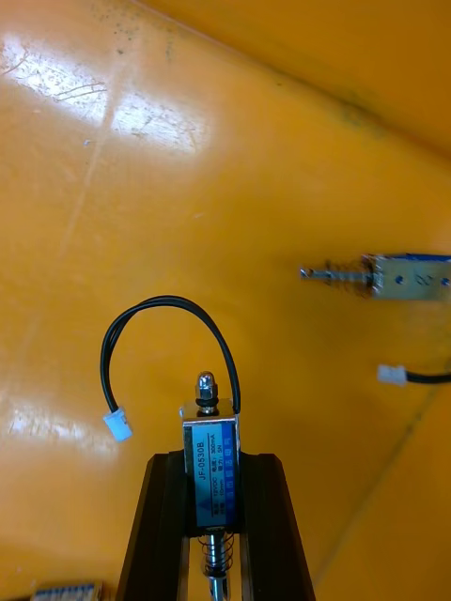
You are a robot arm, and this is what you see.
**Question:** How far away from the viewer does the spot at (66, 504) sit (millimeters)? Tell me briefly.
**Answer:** The camera sees the spot at (66, 504) at a depth of 155 mm.

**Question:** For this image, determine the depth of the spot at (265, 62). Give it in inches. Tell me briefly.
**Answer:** Seen from the camera, the spot at (265, 62) lies at a depth of 5 in.

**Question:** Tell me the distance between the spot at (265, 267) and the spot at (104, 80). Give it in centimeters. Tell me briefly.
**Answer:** A string stretched from the spot at (265, 267) to the spot at (104, 80) would measure 8 cm.

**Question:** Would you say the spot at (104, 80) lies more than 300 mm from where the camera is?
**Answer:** no

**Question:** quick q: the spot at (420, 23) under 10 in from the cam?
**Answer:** yes

